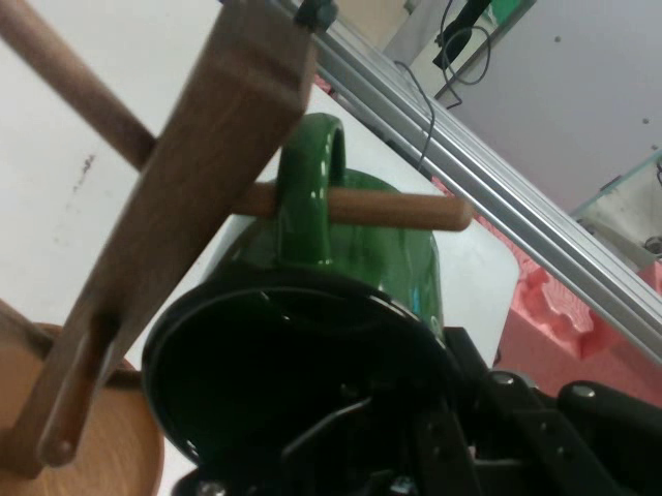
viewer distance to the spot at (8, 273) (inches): 16.2
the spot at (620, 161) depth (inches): 41.3
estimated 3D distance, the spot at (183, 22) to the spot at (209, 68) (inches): 22.5
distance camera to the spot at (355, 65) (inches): 35.2
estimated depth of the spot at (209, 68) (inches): 4.5
